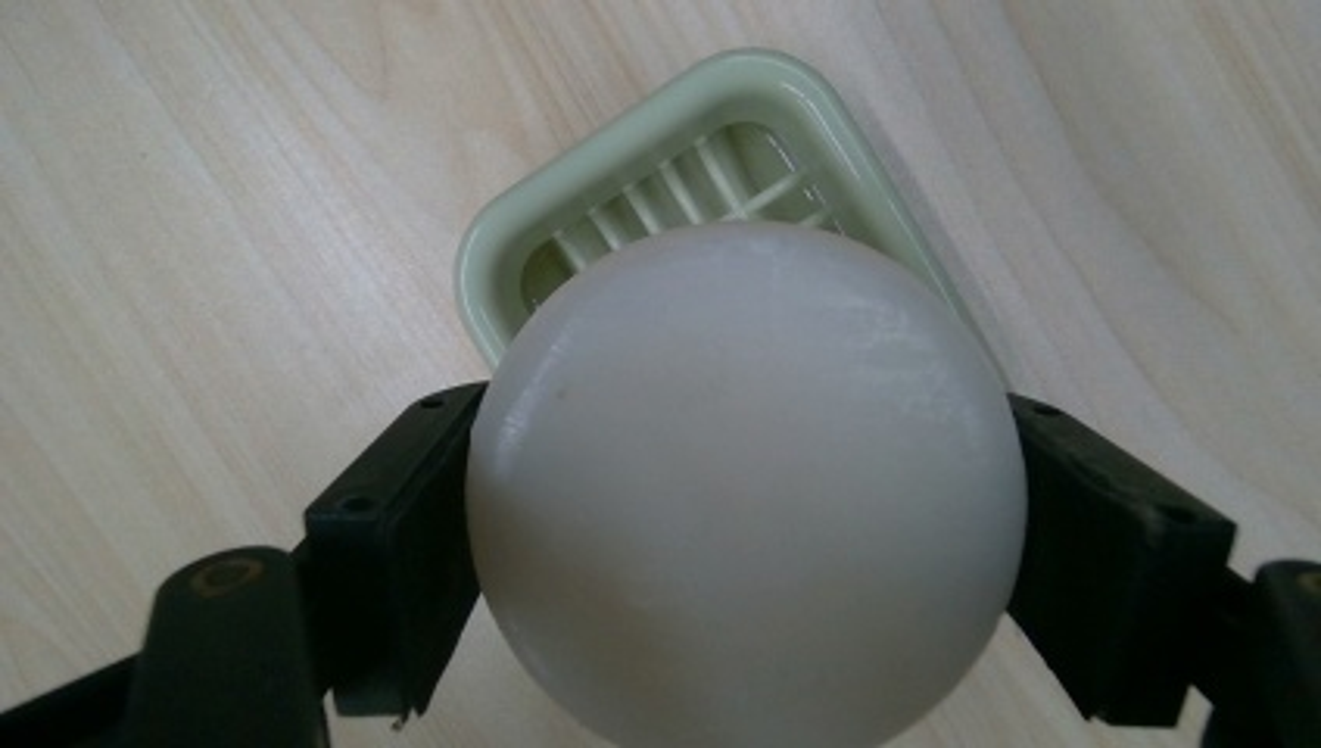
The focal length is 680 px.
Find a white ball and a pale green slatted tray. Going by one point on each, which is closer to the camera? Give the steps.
White ball: at (749, 506), depth: about 7.3 cm
Pale green slatted tray: at (739, 148), depth: about 13.6 cm
Depths: 7.3 < 13.6
Answer: white ball
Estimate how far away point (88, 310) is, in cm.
17.4
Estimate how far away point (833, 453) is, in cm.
7.2
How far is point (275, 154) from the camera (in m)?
0.165
